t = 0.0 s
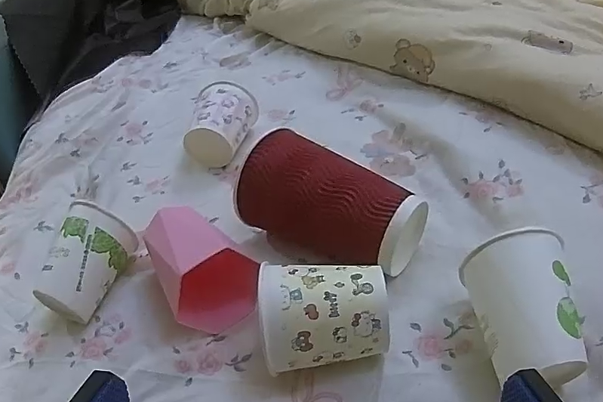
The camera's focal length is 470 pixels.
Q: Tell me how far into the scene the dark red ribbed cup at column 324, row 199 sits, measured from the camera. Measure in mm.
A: 324 mm.
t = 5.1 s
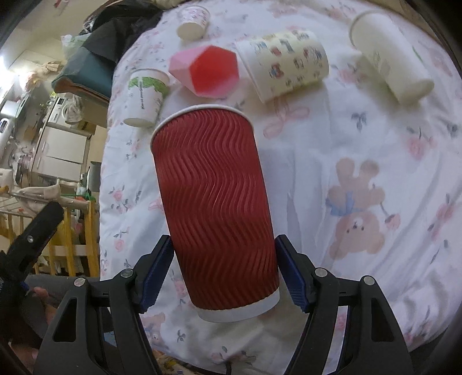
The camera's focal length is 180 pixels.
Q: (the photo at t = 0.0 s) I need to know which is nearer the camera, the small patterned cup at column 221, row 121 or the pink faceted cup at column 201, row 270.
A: The pink faceted cup.
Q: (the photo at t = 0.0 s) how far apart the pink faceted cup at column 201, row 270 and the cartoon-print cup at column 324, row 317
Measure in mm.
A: 90 mm.
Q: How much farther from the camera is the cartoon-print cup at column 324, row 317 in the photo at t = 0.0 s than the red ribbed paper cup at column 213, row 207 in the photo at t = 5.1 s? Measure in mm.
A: 160 mm.
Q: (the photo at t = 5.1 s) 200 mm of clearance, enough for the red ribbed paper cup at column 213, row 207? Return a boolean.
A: True
